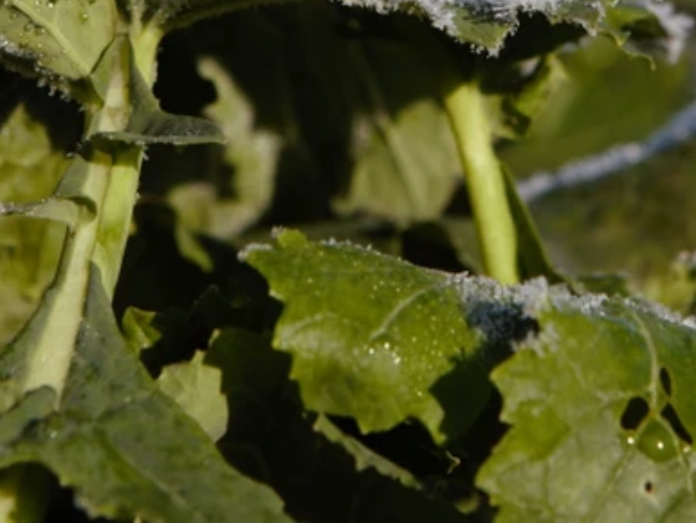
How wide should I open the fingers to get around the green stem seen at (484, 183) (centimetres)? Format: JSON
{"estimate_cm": 0.5}
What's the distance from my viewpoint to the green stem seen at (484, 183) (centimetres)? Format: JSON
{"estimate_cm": 36.7}
